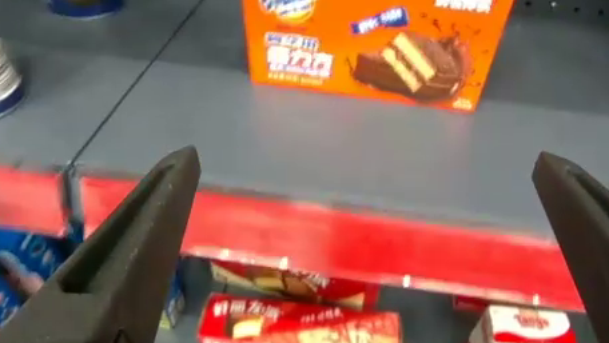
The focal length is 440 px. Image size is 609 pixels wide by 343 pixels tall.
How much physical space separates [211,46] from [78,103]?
0.378 feet

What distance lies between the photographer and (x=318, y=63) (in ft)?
1.05

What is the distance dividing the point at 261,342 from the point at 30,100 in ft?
1.11

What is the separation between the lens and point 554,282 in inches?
9.97

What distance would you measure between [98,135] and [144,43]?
0.382ft

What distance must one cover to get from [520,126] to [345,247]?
167 mm

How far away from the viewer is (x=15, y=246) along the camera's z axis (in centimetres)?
58.1

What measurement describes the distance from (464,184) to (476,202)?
0.59 inches

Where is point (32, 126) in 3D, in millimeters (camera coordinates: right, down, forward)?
(-182, -31, 313)

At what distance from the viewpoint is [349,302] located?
605mm

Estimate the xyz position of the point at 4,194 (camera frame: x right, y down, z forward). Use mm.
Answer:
(-192, 15, 300)

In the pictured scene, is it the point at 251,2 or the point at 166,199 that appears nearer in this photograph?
the point at 166,199

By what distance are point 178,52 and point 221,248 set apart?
0.594 feet

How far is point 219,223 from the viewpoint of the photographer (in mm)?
280

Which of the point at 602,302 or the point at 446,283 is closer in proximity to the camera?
the point at 602,302

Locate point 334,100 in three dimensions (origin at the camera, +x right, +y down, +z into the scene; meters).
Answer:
(0.024, -0.054, 0.334)

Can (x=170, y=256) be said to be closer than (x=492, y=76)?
Yes

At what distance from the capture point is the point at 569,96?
352 millimetres

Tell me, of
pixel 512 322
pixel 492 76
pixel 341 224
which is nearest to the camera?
pixel 341 224

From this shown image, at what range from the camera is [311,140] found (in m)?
0.30

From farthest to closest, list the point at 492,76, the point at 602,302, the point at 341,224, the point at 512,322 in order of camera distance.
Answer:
the point at 512,322 > the point at 492,76 > the point at 341,224 > the point at 602,302

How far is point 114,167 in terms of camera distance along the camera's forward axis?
11.26 inches

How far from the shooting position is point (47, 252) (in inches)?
24.79
